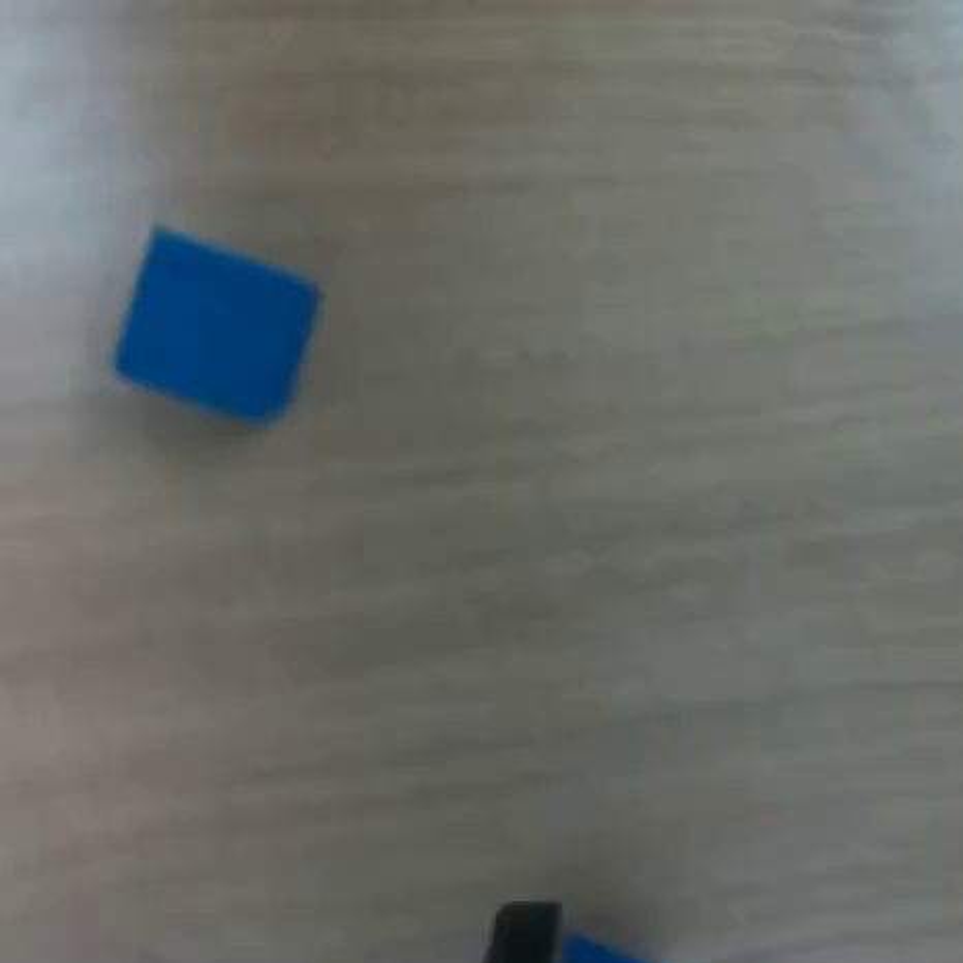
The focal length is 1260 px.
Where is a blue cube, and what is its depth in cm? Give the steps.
Position in the image: (218, 329)
Endpoints: (194, 401), (241, 260)
Size in pixels = √((241 − 194)² + (401 − 260)²) = 149 px
Physical size ≈ 2.5 cm
Distance = focal length × physical size / size in pixels = 1260 × 2.5 / 149 = 21.1 cm
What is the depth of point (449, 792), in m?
0.252
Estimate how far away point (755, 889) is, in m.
0.263
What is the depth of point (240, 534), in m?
0.241
